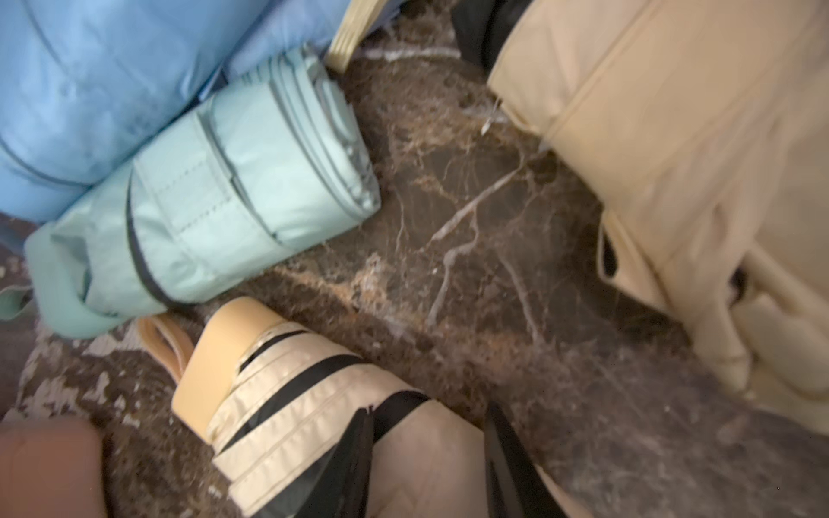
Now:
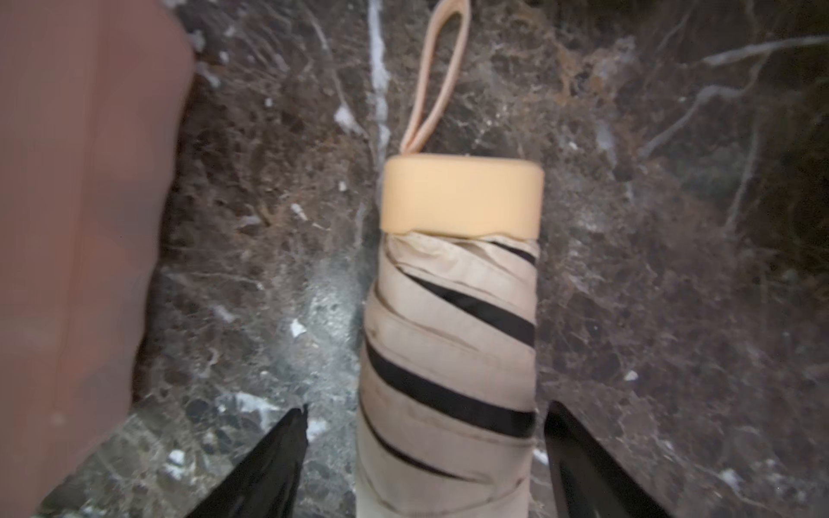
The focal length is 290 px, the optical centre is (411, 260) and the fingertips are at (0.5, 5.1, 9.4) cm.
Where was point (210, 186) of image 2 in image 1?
[153, 500]
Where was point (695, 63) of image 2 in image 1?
[428, 244]
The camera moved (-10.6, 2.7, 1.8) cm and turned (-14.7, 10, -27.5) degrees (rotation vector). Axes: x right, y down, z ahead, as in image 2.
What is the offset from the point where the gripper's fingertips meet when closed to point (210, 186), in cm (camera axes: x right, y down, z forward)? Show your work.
Same point in image 1: (153, 500)
Lens distortion: small
With the camera's turn undone = (153, 500) rotated by (14.7, -10, 27.5) degrees = (9, 273)
Parallax in x = 9 - 210 = -201 px
Pixels from centre = 9 - 411 = -402 px
Depth = (focal length * move right - pixels from centre * move ahead) / parallax = (290 * (-10.6) - (-402) * 1.8) / (-201) = (-3074 - (-723.6)) / (-201) = -2350.4 / (-201) = 11.7 cm
Right of the camera: about -8.1 cm
Down from the camera: about -2.8 cm
From the fingertips = (right, down, depth) - fingertips = (-8.1, -2.8, 11.7) - (0.5, 5.1, 9.4) = (-8.6, -7.9, 2.3) cm
Is that point where the fingertips would close? no
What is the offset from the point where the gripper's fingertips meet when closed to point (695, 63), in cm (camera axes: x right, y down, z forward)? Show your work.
Same point in image 1: (428, 244)
Lens distortion: small
With the camera's turn undone = (428, 244) rotated by (14.7, -10, 27.5) degrees = (403, 167)
Parallax in x = 403 - 695 = -292 px
Pixels from centre = 403 - 411 = -8 px
Depth = (focal length * move right - pixels from centre * move ahead) / parallax = (290 * (-10.6) - (-8) * 1.8) / (-292) = (-3074 - (-14.4)) / (-292) = -3059.6 / (-292) = 10.5 cm
Right of the camera: about 10.3 cm
Down from the camera: about -6.7 cm
From the fingertips = (right, down, depth) - fingertips = (10.3, -6.7, 10.5) - (0.5, 5.1, 9.4) = (9.8, -11.8, 1.1) cm
Is that point where the fingertips would close? no
